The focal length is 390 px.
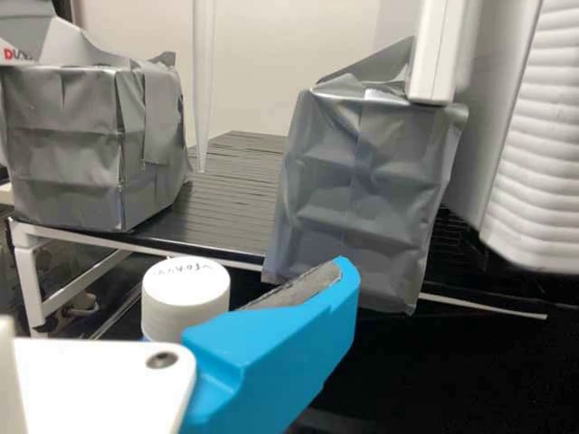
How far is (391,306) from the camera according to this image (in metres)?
0.238

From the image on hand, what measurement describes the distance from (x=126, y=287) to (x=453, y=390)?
385mm

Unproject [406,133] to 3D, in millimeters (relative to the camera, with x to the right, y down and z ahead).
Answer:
(59, -42, 198)

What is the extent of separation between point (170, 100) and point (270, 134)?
48.2 centimetres

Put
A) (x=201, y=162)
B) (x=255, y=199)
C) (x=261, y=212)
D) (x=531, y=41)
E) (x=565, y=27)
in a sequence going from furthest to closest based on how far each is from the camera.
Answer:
(x=255, y=199), (x=261, y=212), (x=201, y=162), (x=531, y=41), (x=565, y=27)

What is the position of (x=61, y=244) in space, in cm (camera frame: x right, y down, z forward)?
(-21.3, 2.5, 37.5)

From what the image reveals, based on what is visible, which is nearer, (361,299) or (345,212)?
(345,212)

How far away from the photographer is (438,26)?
18.0 cm

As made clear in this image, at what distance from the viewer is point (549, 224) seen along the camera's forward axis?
182 millimetres

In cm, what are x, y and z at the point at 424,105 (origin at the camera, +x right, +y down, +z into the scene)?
(6.5, -5.4, 19.2)

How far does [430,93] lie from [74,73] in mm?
215

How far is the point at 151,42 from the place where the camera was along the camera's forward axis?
80.9 cm

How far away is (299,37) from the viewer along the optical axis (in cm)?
72.9

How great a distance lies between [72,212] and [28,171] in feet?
0.135

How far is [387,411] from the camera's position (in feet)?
1.183

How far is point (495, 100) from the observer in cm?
21.5

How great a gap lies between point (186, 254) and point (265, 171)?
0.762 feet

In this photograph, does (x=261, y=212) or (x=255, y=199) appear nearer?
(x=261, y=212)

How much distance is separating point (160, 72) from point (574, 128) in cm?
27.3

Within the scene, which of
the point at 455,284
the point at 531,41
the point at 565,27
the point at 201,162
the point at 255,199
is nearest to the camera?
the point at 565,27

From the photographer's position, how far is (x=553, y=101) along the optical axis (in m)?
0.172

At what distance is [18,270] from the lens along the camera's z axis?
32.4 centimetres

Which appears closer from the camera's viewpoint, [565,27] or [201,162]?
[565,27]
